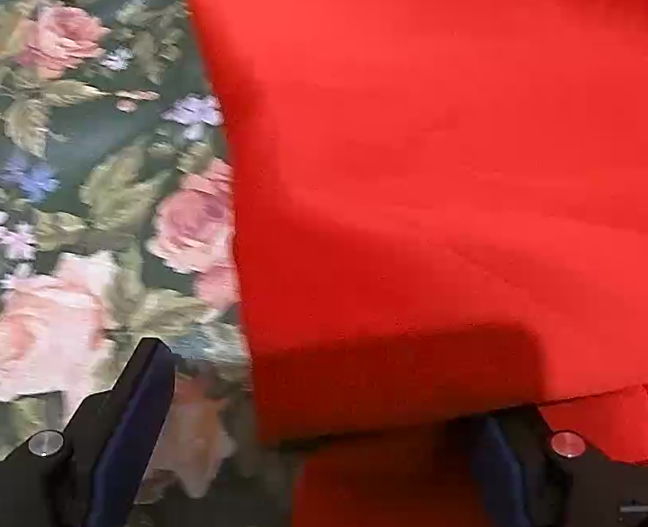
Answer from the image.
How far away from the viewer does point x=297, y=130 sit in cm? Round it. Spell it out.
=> thirteen centimetres
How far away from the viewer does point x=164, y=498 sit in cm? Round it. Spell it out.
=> eleven centimetres
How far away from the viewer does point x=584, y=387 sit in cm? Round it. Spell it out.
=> nine centimetres
